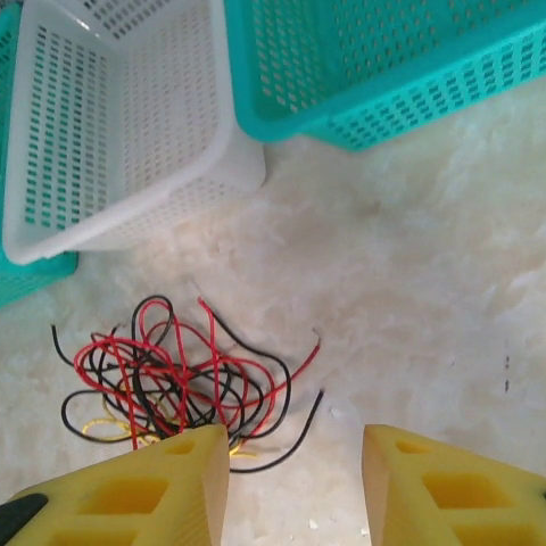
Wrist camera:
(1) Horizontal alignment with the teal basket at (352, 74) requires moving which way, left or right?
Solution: right
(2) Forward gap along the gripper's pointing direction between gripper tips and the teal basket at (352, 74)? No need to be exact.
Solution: 342 millimetres
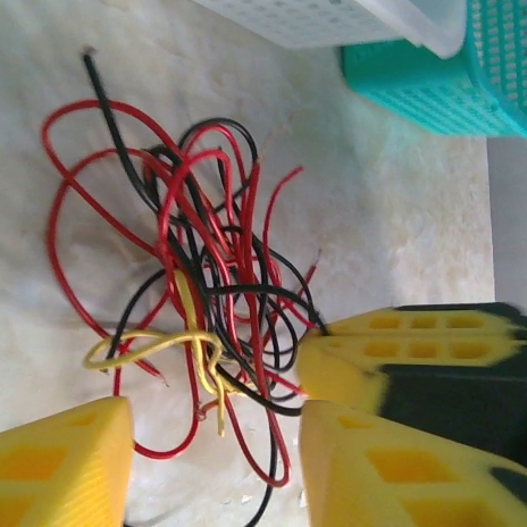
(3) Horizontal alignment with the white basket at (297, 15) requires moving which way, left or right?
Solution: right
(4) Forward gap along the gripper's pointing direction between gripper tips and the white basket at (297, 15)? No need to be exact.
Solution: 209 millimetres
